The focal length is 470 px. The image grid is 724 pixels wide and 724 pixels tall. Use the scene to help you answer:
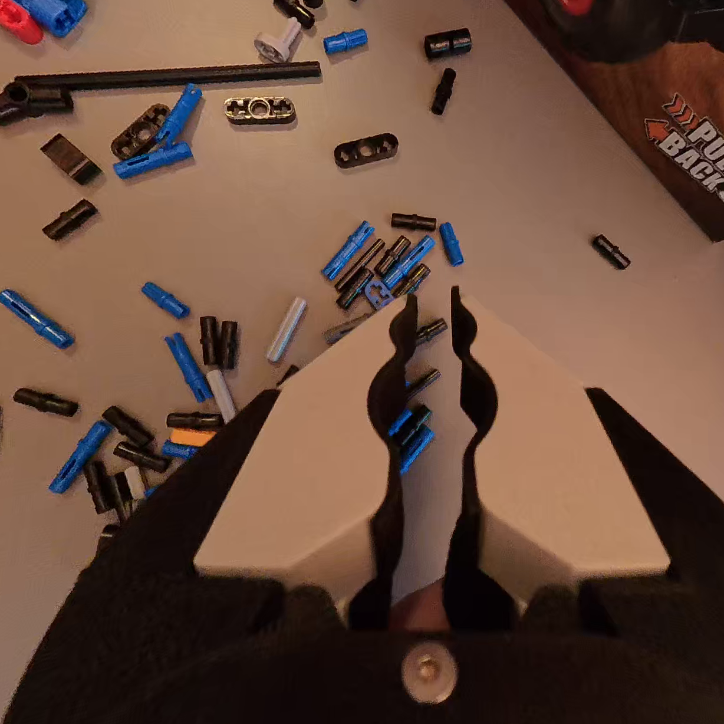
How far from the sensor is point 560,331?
17.1 cm

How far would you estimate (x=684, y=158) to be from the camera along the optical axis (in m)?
0.153

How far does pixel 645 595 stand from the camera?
57mm

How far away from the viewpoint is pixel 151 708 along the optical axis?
52 mm

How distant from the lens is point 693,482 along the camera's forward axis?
6.9 centimetres

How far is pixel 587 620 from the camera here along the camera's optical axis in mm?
59

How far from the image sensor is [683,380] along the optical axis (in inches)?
6.74

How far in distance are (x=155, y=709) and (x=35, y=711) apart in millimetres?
15

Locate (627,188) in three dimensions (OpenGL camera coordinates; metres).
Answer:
(0.106, 0.069, -0.172)

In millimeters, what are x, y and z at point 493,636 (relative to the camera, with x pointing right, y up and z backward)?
(15, -30, -52)

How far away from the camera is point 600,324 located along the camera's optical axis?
17.1cm

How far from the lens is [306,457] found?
0.082 metres

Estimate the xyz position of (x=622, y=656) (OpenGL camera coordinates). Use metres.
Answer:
(0.028, -0.031, -0.048)
